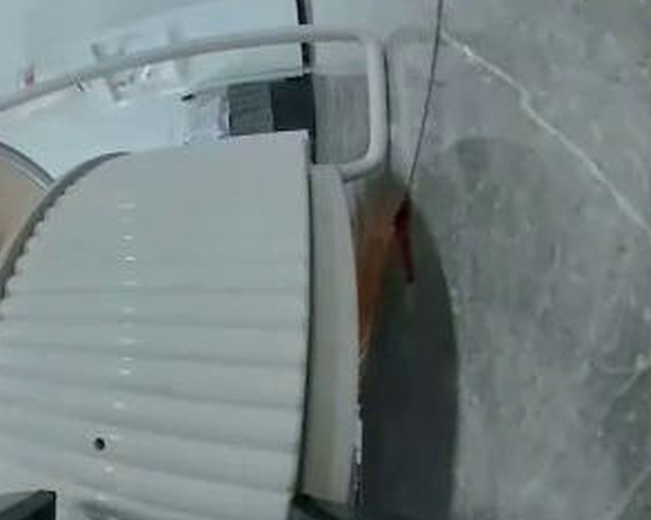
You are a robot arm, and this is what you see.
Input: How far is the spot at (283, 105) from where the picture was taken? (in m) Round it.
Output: ~1.11 m
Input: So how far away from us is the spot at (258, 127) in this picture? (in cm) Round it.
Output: ~107 cm
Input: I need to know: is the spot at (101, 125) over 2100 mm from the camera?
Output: nope
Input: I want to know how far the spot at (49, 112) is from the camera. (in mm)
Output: ~1137 mm
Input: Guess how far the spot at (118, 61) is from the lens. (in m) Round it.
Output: ~0.23 m
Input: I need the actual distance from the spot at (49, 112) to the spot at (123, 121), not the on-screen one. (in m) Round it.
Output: ~0.39 m
